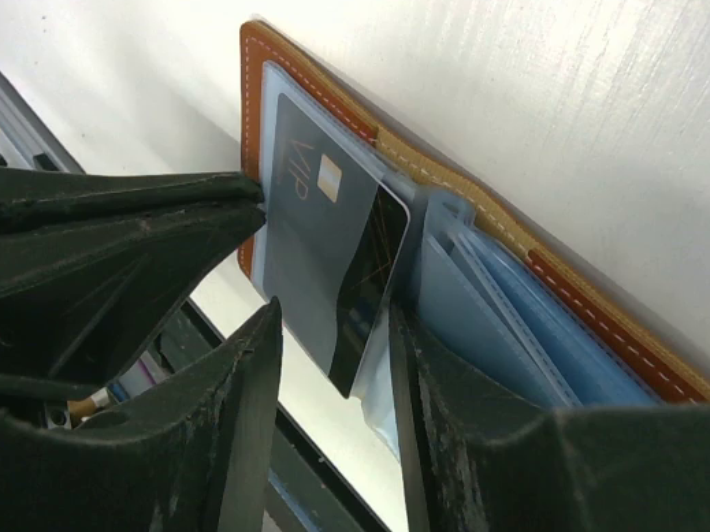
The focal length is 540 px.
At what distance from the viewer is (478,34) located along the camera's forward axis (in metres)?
0.098

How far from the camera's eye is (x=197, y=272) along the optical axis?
7.07 inches

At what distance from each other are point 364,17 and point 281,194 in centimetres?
6.5

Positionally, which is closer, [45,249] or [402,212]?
[402,212]

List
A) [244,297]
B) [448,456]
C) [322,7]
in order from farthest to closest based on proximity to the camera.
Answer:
1. [244,297]
2. [322,7]
3. [448,456]

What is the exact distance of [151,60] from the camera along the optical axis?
0.685 ft

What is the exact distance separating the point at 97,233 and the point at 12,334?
0.041 meters

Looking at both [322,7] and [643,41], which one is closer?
[643,41]

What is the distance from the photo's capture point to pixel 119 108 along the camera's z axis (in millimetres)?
259

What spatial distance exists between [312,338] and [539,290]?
0.312ft

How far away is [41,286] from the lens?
0.151 meters

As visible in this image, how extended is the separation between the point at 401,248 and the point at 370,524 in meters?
0.186

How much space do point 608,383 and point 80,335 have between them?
0.145m

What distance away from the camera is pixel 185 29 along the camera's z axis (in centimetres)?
17.8

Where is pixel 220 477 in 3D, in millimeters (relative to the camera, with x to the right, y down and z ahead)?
(-21, 34, 87)

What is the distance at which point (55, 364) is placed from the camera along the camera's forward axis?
6.39 inches

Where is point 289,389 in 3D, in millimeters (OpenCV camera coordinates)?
(-30, 57, 252)

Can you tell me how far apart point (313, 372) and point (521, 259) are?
0.131 metres

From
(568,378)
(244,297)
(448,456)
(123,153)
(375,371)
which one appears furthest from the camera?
(123,153)

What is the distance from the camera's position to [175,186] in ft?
0.538

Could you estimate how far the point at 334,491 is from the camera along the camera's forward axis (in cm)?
27.7

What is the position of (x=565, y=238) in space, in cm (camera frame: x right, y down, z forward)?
(4.1, -0.5, 10.3)
